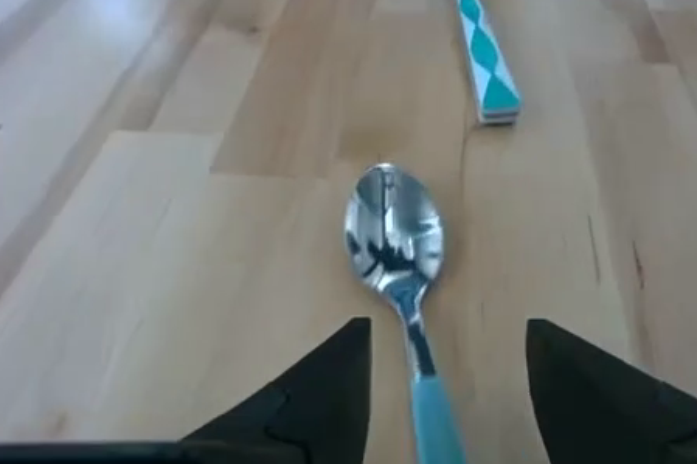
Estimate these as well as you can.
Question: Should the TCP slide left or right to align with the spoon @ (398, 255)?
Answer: Left.

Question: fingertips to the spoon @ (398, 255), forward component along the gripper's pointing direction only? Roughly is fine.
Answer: 0.04 m.

